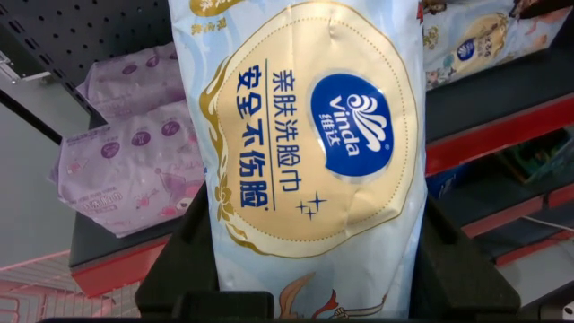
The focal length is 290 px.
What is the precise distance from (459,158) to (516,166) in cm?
53.0

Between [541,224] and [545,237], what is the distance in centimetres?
9.6

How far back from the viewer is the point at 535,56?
42.1cm

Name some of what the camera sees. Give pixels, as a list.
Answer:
- pale blue pack (313, 153)

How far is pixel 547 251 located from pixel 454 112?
3.702 ft

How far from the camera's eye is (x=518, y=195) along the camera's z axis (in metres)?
0.734

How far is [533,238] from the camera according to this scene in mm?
1039

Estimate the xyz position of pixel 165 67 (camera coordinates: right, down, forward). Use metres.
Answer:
(-0.151, -0.125, 0.371)

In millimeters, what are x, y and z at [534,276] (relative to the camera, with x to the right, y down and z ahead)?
(921, 407, 1055)

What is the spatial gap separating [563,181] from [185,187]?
36.54 inches

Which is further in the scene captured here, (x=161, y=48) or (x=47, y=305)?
(x=47, y=305)

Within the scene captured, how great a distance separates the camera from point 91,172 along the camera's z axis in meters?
0.281

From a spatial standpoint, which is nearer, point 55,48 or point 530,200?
point 55,48

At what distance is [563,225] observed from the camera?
1024 mm

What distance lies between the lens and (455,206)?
73.8cm

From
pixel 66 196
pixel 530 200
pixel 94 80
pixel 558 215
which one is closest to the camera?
pixel 66 196

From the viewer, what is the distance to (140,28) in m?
0.445

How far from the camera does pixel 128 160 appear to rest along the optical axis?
28.5 centimetres
